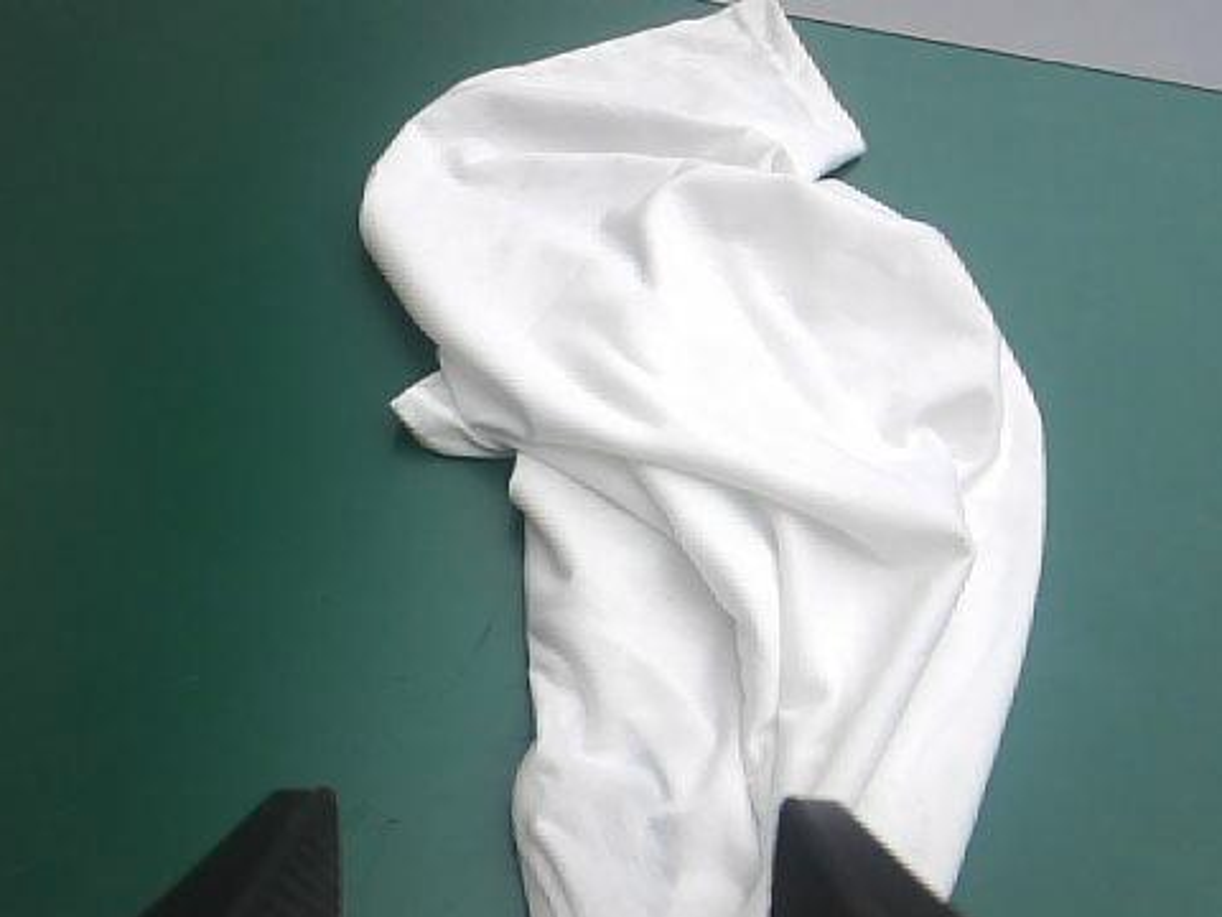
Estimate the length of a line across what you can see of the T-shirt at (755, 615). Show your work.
Real size ≈ 21.0 cm
Opposite edges: (531, 654), (1040, 566)
Size in the image = √((1040 − 531)² + (654 − 566)²) = 517 px
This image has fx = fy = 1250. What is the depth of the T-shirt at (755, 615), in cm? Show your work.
Distance = focal length × real size / size in the image = 1250 × 21.0 / 517 = 50.8 cm
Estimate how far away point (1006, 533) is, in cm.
51.5
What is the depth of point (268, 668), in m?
0.482
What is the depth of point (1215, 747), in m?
0.486
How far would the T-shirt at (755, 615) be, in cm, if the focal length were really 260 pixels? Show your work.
Distance = focal length × real size / size in the image = 260 × 21.0 / 517 = 10.6 cm
